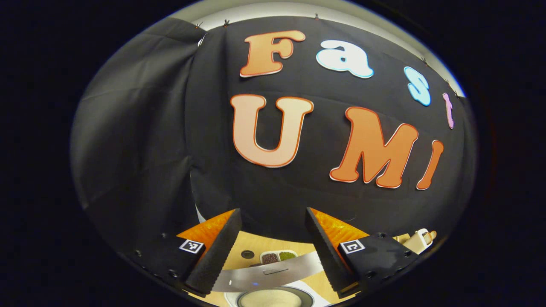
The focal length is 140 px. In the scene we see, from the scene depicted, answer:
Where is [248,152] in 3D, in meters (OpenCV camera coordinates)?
(-0.105, -0.015, 0.583)

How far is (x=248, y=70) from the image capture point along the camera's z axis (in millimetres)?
485

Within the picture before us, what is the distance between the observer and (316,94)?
43.6 cm

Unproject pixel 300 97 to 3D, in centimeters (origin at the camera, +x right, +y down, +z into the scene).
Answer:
(10.4, -24.5, 45.6)

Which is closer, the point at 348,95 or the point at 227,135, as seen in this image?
the point at 348,95

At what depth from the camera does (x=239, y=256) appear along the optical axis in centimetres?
44.1

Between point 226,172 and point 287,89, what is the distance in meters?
0.536

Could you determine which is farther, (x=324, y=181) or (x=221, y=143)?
(x=221, y=143)

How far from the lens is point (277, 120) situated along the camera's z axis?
1.665 ft

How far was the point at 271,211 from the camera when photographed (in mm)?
631

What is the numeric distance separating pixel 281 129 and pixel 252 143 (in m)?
0.142

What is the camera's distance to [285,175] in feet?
1.817

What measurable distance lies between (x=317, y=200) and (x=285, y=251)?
1.052 feet

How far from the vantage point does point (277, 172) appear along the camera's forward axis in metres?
0.564

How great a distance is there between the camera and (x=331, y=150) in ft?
1.536

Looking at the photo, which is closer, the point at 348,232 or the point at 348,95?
the point at 348,232

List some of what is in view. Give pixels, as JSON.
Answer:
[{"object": "pot", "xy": [271, 298]}]

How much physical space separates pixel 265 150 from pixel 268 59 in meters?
0.452
